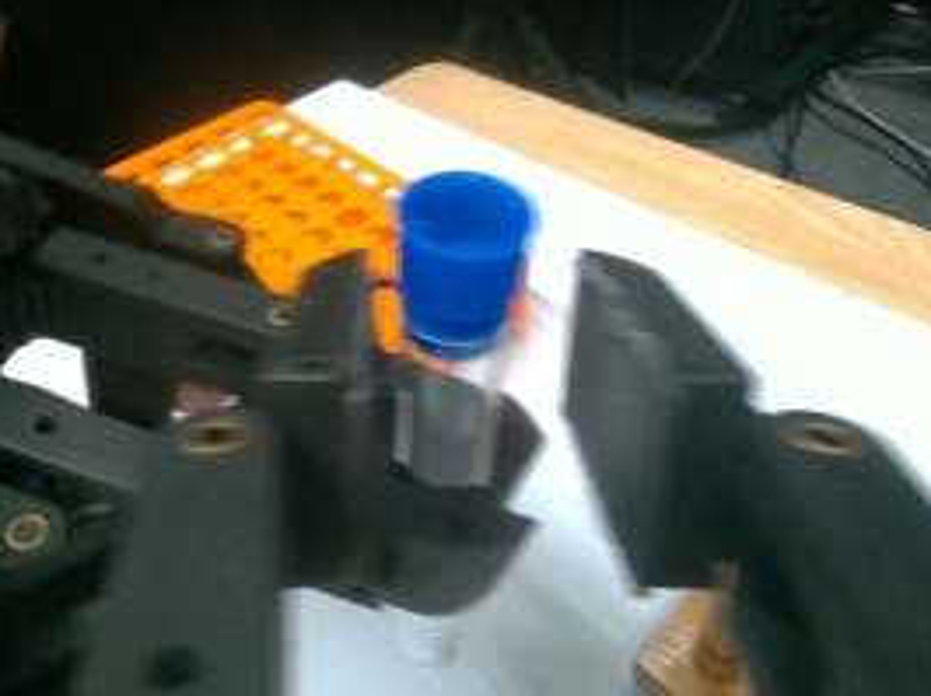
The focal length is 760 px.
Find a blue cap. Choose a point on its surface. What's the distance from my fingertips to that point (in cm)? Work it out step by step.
Where the fingertips would meet: at (457, 319), depth: about 11.2 cm
Blue cap: at (463, 211), depth: about 7.2 cm
Forward = object depth - fingertip depth = 7.2 - 11.2 = -4.0 cm
Right of the fingertips: about -0.3 cm
Down from the fingertips: about -1.3 cm
Distance = sqrt(forward^2 + right^2 + down^2) = sqrt((-4.0)^2 + (-0.3)^2 + (-1.3)^2) = 4.2 cm
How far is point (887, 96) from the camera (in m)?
1.657
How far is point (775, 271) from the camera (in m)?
0.370
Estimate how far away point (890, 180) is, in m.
1.438
